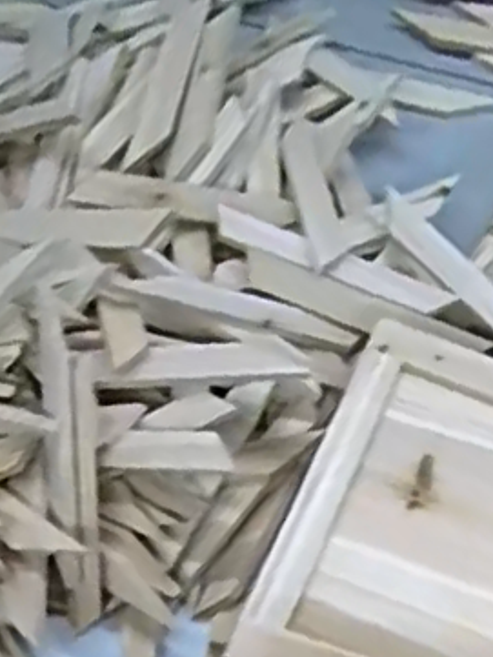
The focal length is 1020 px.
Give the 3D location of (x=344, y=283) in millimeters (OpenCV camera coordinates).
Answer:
(73, -33, 763)

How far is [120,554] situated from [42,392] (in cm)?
12.3

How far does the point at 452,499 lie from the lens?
0.646 m

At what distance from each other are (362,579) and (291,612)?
48 mm

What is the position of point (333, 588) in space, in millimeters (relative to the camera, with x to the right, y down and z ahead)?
(53, 161, 617)

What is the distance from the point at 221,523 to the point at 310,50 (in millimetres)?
438

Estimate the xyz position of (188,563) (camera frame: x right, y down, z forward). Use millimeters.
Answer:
(-42, 168, 727)

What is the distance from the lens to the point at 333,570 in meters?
0.624

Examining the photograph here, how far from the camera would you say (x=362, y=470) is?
656 millimetres

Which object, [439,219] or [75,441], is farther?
[439,219]

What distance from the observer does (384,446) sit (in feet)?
2.177

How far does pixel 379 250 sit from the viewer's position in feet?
2.648

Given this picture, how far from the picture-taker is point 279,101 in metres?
0.876

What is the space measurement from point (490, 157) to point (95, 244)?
0.340 metres

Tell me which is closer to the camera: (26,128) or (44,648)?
(44,648)

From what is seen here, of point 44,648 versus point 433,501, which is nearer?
point 433,501

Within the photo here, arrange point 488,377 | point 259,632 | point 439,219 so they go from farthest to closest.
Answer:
point 439,219 → point 488,377 → point 259,632

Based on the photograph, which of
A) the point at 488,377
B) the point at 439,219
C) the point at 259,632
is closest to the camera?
the point at 259,632

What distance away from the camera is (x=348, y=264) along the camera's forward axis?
77.7 cm

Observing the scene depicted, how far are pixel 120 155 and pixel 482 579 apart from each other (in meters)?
0.427

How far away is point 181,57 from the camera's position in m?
0.867

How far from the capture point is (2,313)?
0.722 m

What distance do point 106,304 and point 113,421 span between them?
3.17 inches
